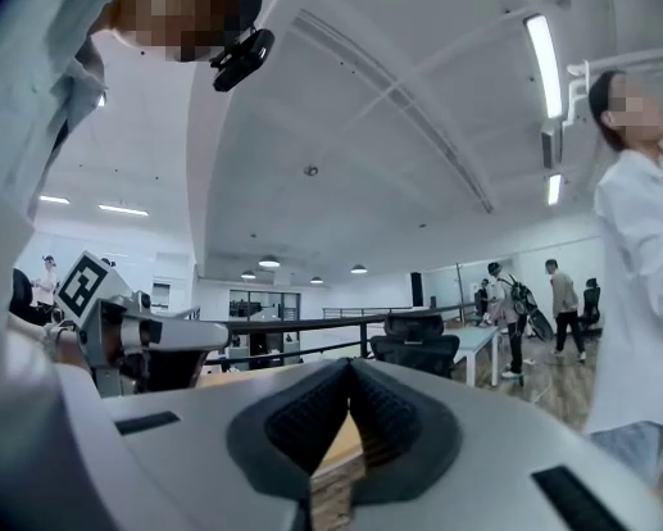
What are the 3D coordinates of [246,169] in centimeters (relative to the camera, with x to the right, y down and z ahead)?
(-163.0, -178.6, 330.2)

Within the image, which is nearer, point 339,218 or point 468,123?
point 468,123

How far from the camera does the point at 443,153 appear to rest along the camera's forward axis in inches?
100.44

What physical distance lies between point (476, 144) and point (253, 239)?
6.283m

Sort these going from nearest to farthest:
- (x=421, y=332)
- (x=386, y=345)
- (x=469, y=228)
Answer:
(x=421, y=332)
(x=386, y=345)
(x=469, y=228)

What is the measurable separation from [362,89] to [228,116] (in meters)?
1.839

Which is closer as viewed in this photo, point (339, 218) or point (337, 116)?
point (337, 116)

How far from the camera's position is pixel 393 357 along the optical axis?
1062 mm

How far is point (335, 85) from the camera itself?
177.1 cm

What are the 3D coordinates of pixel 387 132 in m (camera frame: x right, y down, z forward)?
(0.807, -1.997, 2.440)

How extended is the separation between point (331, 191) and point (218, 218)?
3.223 m

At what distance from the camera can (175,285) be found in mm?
4486

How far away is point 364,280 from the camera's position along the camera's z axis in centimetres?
673.6

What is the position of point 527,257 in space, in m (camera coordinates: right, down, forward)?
(4.793, -0.182, 3.327)

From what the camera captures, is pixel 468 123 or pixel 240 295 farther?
pixel 240 295

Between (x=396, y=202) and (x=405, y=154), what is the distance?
1611mm

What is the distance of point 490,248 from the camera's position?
411.4cm

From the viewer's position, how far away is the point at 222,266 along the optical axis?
20.852ft

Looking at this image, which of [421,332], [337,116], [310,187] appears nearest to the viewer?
[421,332]

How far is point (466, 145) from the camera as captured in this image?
231.3 centimetres

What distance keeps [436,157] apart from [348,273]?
486.6cm

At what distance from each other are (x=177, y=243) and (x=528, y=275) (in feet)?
29.777

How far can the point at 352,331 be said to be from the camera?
705.8 cm
